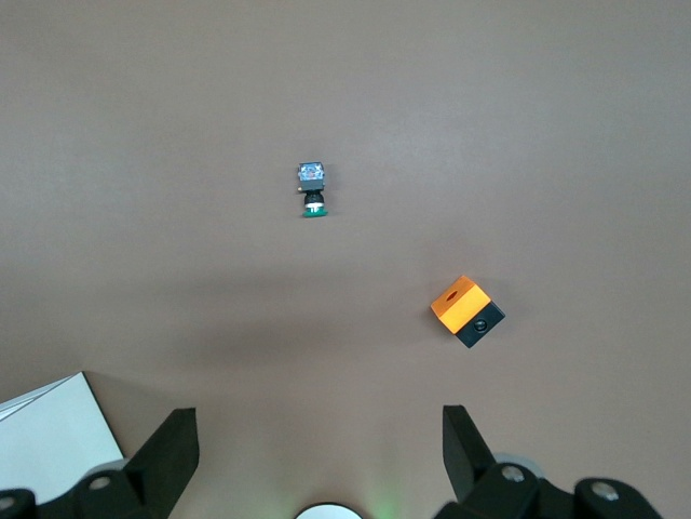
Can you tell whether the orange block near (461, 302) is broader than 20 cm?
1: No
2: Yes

1: No

